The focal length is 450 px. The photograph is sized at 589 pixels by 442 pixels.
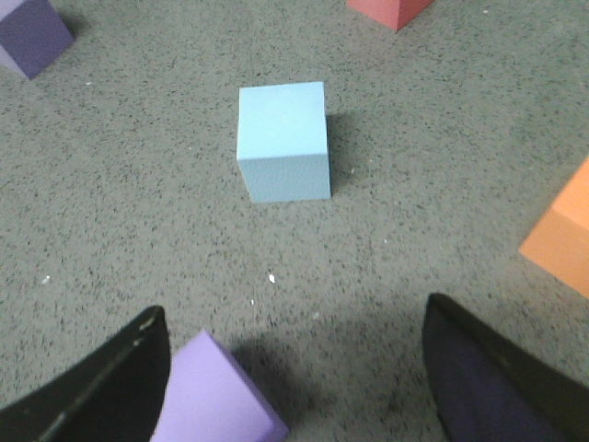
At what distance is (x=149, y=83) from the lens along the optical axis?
417 mm

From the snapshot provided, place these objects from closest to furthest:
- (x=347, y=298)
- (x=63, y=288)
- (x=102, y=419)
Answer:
1. (x=102, y=419)
2. (x=347, y=298)
3. (x=63, y=288)

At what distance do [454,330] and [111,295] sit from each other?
280 mm

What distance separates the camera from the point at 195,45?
435 mm

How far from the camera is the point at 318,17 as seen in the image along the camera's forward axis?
0.436 metres

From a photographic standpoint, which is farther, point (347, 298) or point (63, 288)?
point (63, 288)

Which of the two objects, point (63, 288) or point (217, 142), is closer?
point (63, 288)

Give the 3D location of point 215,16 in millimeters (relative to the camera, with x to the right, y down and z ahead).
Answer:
(-75, -193, 453)

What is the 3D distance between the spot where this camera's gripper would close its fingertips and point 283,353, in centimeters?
18.4

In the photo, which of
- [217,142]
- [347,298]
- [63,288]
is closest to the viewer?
[347,298]

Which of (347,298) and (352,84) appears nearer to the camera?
(347,298)

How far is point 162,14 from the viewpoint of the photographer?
18.17 inches

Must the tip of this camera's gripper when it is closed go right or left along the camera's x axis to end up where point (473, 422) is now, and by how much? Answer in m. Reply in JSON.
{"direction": "right", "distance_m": 0.032}

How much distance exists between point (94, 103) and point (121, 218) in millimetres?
128

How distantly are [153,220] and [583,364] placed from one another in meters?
0.301

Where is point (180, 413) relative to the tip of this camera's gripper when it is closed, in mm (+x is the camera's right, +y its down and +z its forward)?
(-57, 67, 106)

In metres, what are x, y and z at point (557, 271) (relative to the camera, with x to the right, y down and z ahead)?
(0.168, 0.038, 0.289)

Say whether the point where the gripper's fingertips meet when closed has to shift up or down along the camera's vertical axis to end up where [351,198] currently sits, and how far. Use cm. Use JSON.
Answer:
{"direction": "up", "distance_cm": 4.1}

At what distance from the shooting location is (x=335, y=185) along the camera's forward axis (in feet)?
1.135

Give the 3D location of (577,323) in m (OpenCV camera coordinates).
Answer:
(0.176, 0.069, 0.281)

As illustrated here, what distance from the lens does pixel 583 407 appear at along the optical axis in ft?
0.218

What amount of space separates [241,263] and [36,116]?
0.245 metres

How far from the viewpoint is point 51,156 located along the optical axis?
15.26 inches

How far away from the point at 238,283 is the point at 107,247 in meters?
0.106

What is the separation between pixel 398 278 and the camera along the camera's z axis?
30.6 cm

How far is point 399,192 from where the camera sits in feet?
1.105

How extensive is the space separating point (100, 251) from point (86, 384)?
0.924ft
